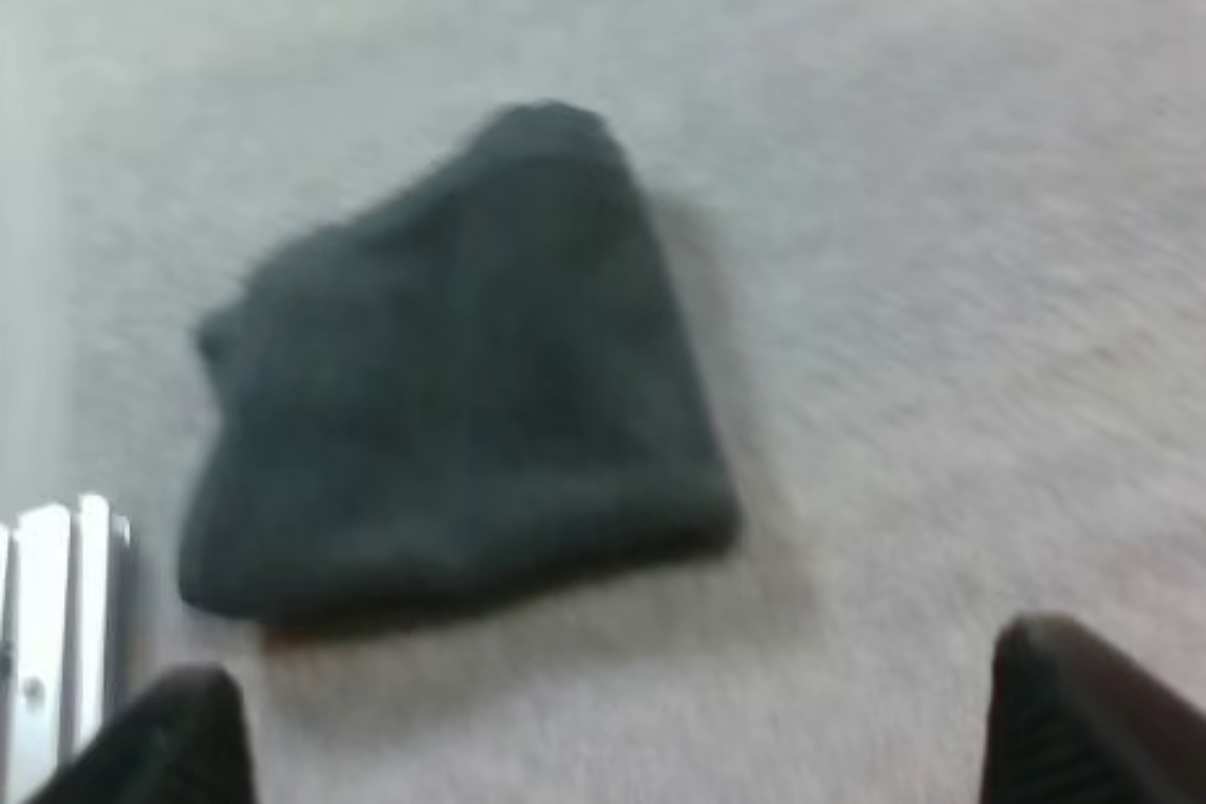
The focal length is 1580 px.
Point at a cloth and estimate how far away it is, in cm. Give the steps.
Pixel: (455, 374)
Edges: (228, 413), (679, 314)
Apparent size = √((679 − 228)² + (413 − 314)²) = 462 px
Physical size ≈ 12.1 cm
Depth = focal length × physical size ÷ apparent size = 1580 × 12.1 ÷ 462 = 41.4 cm
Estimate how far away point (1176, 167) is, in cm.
43.6
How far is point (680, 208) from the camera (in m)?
0.475
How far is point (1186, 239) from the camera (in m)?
0.420
